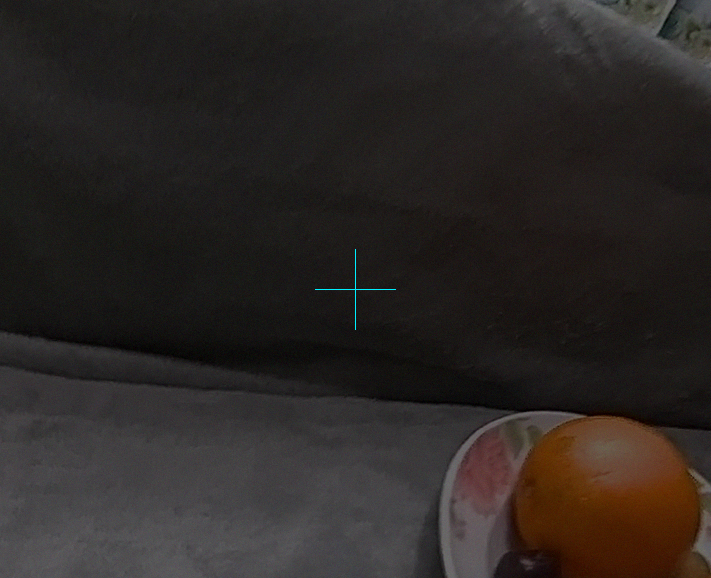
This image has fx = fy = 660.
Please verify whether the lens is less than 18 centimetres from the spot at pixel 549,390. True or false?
False
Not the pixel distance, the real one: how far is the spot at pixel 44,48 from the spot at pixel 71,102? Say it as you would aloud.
Two centimetres
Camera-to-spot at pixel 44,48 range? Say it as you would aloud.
Nineteen centimetres
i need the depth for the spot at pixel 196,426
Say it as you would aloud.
Twenty-four centimetres
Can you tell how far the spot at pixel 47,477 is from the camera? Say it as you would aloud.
Twenty centimetres
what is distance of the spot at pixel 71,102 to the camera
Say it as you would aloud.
Twenty centimetres
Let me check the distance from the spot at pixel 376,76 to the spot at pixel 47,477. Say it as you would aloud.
Eighteen centimetres
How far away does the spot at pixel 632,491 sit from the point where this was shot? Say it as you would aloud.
Twenty centimetres
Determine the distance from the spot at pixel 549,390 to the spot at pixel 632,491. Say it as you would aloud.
Thirteen centimetres
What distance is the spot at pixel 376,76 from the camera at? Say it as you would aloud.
Twenty-two centimetres
